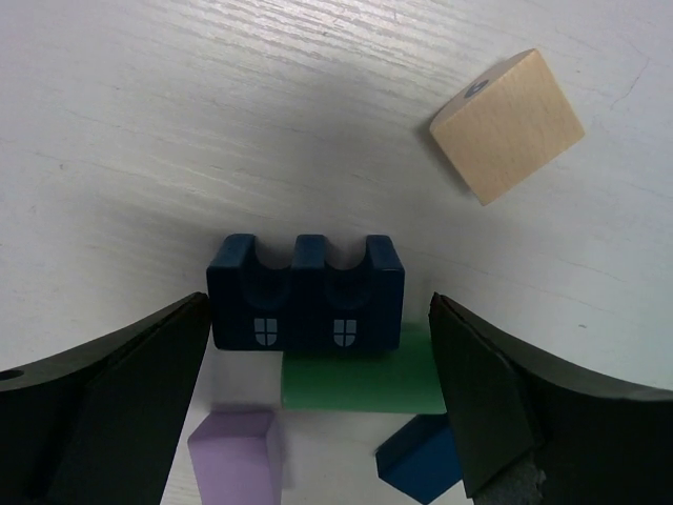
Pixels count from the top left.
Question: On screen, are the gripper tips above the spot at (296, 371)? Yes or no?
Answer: Yes.

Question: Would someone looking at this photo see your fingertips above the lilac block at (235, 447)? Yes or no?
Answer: Yes.

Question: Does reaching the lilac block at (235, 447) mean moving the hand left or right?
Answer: For the lilac block at (235, 447), it's left.

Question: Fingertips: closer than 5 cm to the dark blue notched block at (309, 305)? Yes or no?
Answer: yes

